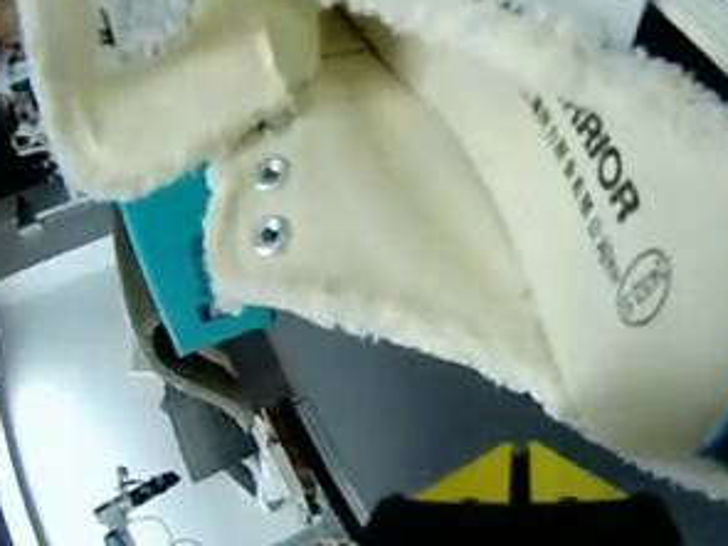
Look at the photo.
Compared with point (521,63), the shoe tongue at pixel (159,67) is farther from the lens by 7.8 centimetres.
